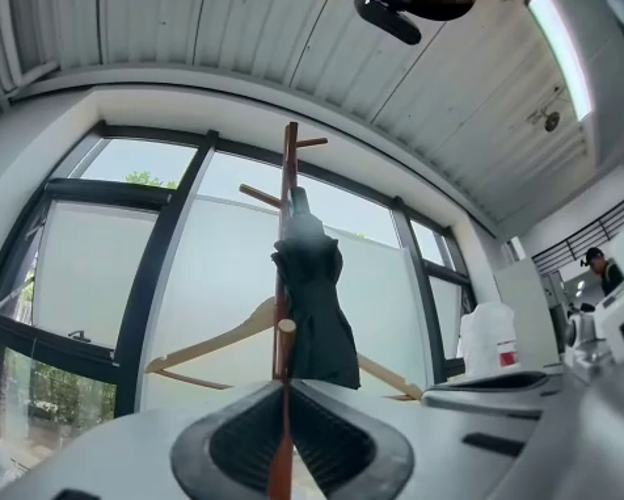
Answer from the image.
Q1. How far back from the umbrella at [313, 305] is the spot at [119, 322] along the optical axis in cm?
A1. 35.6

Q2. Who's farther from the camera here, the spot at [264, 256] or the spot at [421, 332]?
A2. spot at [421, 332]

Q3. How much distance separates the camera from the spot at [349, 316] in cm?
A3. 103.3

Q4. In terms of distance from the camera, does the spot at [321, 217] exceed the spot at [178, 293]? Yes or no?
A4. Yes

Q5. What's the spatial distance between the spot at [226, 121] and the umbrella at [313, 305] in cm?
A5. 143.3

Q6. What depth would a depth sensor at the camera report for the spot at [226, 121] in cm?
A6. 115.0

